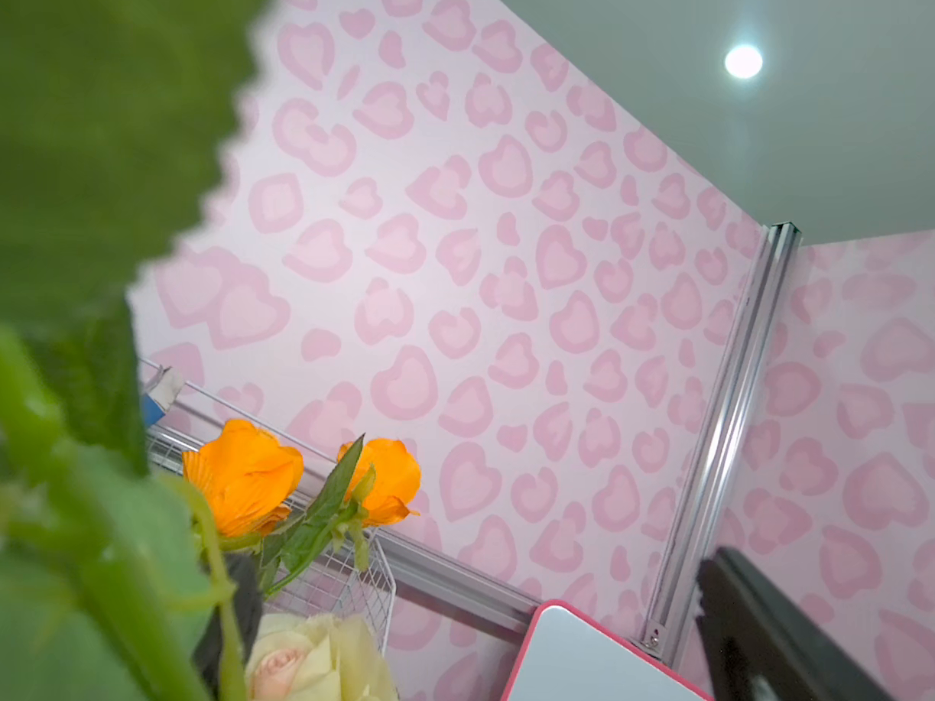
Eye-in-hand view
Using screen coordinates where y increases downward, is the dy needed to move a cursor from the cream rose located at <319, 683> to the orange tulip bud located at <243, 469> negative or positive?
A. positive
B. negative
Answer: B.
Of the gripper's left or right sides in the wrist camera view, which one has the cream rose located at <319, 683>?
A. right
B. left
Answer: B.
Using top-left origin pixel coordinates, which of the orange tulip bud located at <243, 469> or the cream rose located at <319, 683> has the maximum vertical coordinate?
A. the cream rose
B. the orange tulip bud
Answer: A.
